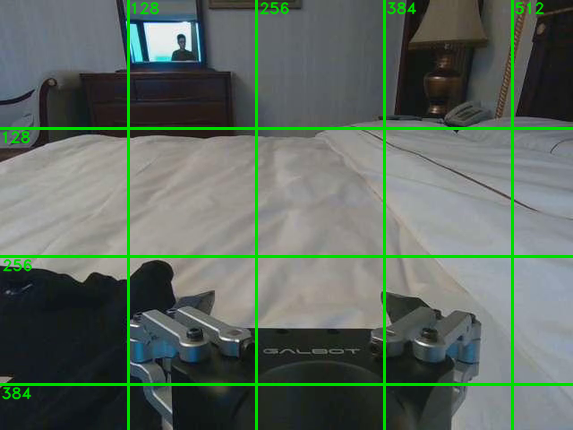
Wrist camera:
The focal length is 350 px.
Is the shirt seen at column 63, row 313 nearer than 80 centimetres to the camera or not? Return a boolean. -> true
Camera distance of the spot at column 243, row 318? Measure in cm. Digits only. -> 42.1
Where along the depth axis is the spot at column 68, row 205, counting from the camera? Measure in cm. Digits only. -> 72.0
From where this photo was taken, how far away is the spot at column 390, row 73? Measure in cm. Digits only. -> 327.2
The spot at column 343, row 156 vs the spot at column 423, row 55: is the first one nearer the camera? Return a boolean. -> true
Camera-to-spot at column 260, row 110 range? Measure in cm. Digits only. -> 332.4
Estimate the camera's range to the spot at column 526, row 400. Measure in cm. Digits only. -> 29.8
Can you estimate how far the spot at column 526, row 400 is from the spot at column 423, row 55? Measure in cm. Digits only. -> 329.4
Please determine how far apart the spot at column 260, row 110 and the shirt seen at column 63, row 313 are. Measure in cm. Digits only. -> 313.3
